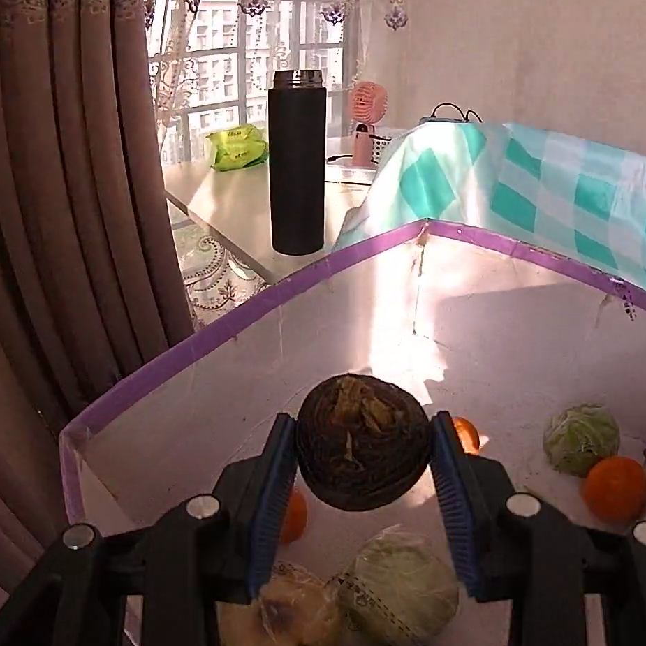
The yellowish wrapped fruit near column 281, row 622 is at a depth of 0.166 metres.
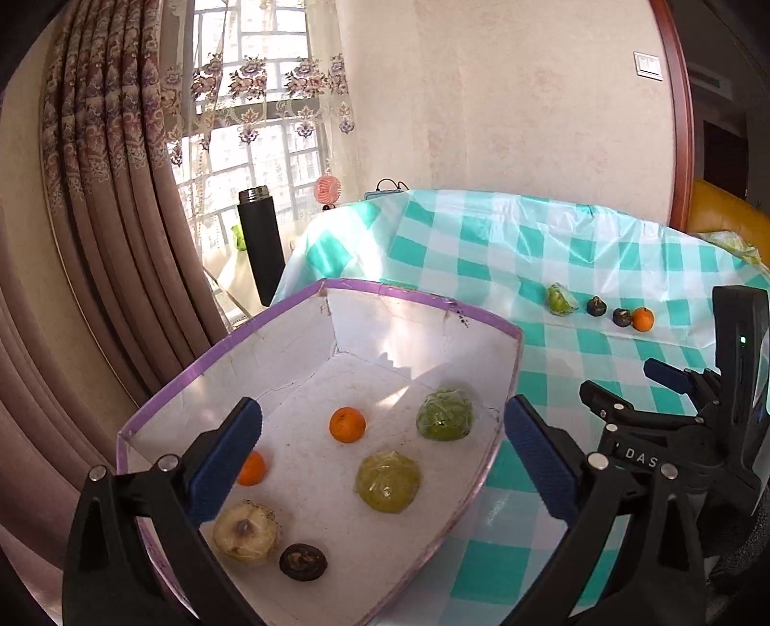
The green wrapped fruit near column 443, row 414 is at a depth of 0.278 metres.
